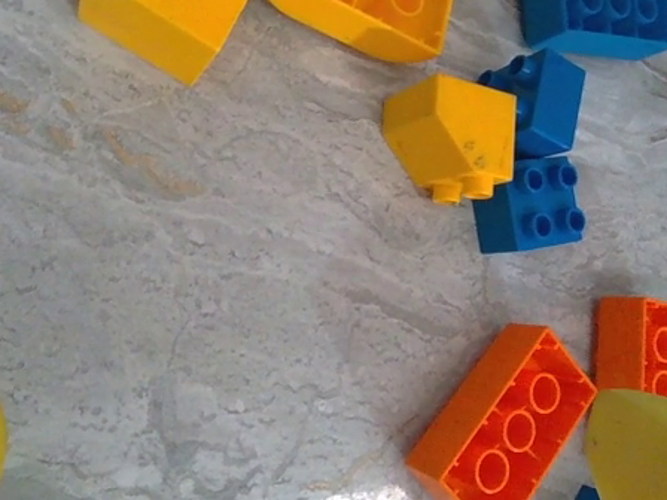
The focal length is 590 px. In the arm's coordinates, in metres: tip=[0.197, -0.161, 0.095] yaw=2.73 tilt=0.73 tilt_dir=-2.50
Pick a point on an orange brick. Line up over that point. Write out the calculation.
Orange brick: at (483, 456)
Spot straight below the gripper: (178, 371)
Offset right in the image ≈ 0.090 m
Offset up in the image ≈ -0.027 m
Image right, in the arm's axes = (cos(yaw), sin(yaw)) = (cos(2.73), sin(2.73)) = (-0.916, 0.400)
Image up, in the arm's axes = (-sin(yaw), cos(yaw)) = (-0.400, -0.916)
Move = offset right × image right + offset up × image up = 0.090 × (-0.916, 0.400) + (-0.027) × (-0.400, -0.916) = (-0.072, 0.061) m
Target = tip + move = (0.197, -0.161) + (-0.072, 0.061) = (0.125, -0.100) m
Distance to move = √((-0.072)² + 0.061²) = 0.094 m
Lined up before the move (within 0.02 m)? 0.094 ≥ 0.02, so no
